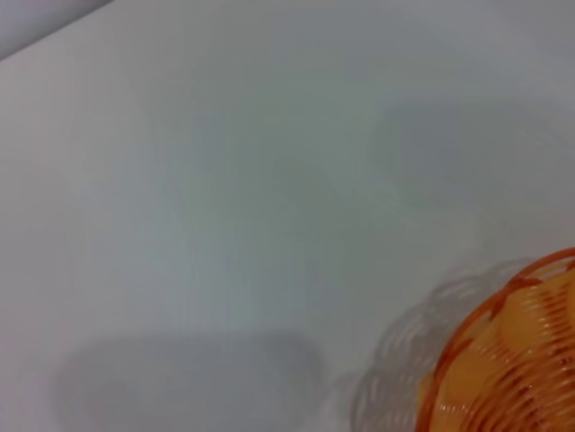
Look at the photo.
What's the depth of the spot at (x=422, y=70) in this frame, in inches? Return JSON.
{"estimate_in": 11.6}

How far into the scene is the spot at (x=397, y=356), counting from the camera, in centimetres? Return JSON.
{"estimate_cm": 22.6}

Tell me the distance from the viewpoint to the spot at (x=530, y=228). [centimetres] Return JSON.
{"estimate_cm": 25.3}

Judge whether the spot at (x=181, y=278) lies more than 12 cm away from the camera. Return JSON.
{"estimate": true}

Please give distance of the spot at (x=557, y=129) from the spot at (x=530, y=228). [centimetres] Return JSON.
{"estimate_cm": 6.2}

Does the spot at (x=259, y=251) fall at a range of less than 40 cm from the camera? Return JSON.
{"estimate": true}

